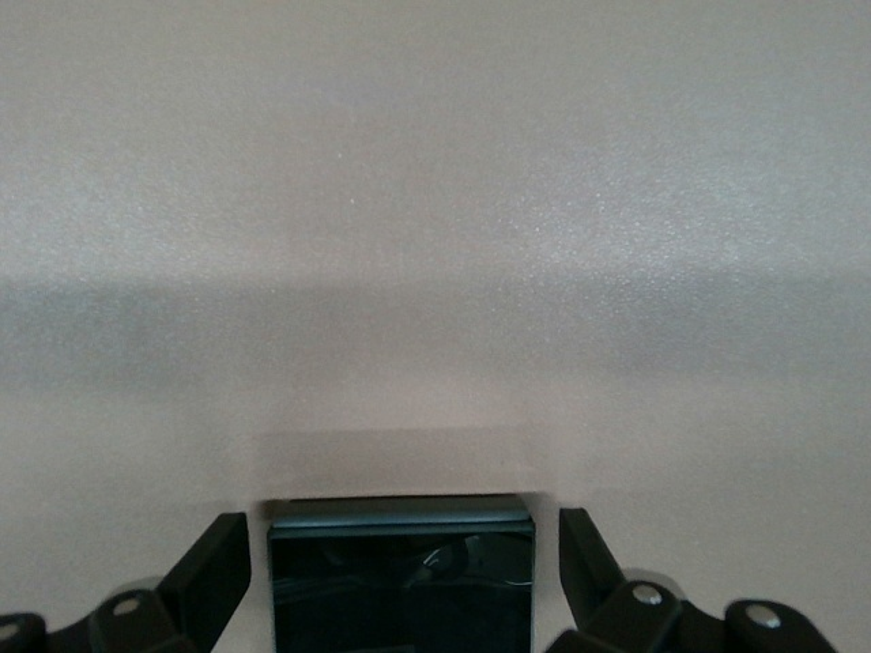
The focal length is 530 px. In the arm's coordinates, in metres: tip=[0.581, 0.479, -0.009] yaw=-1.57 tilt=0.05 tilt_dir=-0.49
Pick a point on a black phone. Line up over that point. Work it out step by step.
Black phone: at (402, 572)
Going straight down, the gripper lands at: (404, 520)
Offset right in the image ≈ 0.001 m
Offset up in the image ≈ -0.003 m
Image right, in the arm's axes = (cos(yaw), sin(yaw)) = (cos(-1.57), sin(-1.57)) = (0.001, -1.000)
Image up, in the arm's axes = (-sin(yaw), cos(yaw)) = (1.000, 0.001)
Move = offset right * image right + offset up * image up = 0.001 * (0.001, -1.000) + (-0.003) * (1.000, 0.001) = (-0.003, -0.001) m
Goal = tip + move = (0.581, 0.479) + (-0.003, -0.001) = (0.578, 0.478) m
Length of the move = sqrt((-0.003)^2 + (-0.001)^2) = 0.003 m
Lined up before moving (within 0.02 m)? 0.003 < 0.02, so yes
